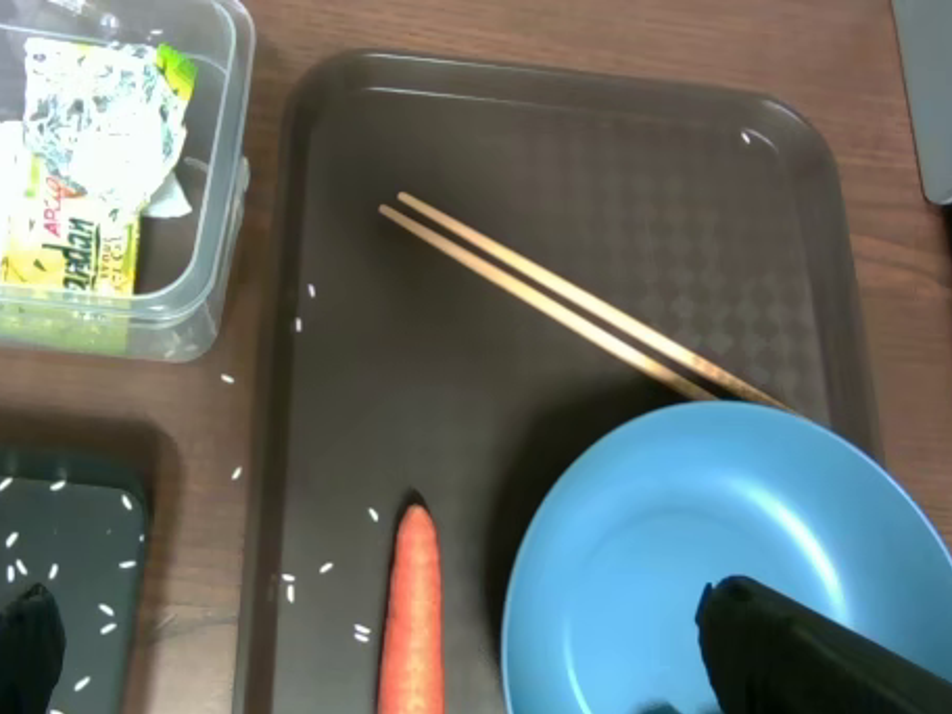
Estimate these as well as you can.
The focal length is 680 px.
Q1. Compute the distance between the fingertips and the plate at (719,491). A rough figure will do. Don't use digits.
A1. Two hundred seventy millimetres

